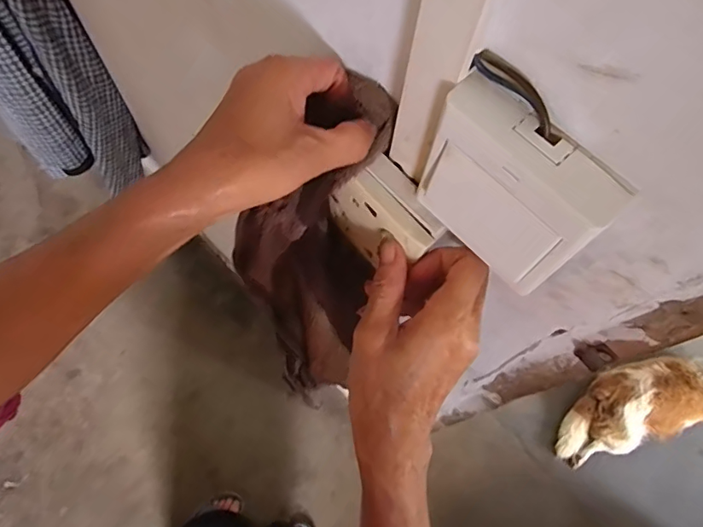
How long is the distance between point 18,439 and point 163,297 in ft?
1.615

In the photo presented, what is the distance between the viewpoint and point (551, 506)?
1.359 metres

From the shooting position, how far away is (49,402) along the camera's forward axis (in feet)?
4.242

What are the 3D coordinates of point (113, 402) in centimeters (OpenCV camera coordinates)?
(-63.8, 37.3, 132.5)

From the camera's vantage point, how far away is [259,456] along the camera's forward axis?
4.269 ft

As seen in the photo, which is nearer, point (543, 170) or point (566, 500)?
point (543, 170)

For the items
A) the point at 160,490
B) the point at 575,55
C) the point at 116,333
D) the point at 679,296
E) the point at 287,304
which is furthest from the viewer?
the point at 116,333

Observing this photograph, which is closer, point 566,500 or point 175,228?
point 175,228

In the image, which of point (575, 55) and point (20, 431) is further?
point (20, 431)

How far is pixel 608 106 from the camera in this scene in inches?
7.42

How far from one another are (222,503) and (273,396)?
0.287m

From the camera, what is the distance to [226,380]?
1.344 meters

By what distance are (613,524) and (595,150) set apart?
1.421m

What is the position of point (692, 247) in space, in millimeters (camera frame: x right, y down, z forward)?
(140, -6, 203)

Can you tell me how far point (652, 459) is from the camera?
132.1cm

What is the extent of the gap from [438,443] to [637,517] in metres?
0.523

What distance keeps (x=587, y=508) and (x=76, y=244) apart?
147.2 centimetres

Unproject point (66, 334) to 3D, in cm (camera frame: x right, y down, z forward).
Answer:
(-15.8, 4.0, 27.5)

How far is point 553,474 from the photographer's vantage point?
1.365m

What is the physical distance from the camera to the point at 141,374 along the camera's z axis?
1.356 meters

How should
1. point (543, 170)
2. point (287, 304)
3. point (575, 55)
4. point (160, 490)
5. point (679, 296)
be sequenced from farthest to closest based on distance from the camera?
point (160, 490)
point (287, 304)
point (679, 296)
point (543, 170)
point (575, 55)

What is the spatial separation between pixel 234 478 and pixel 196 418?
18.5 cm

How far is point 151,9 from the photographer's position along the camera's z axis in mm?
814
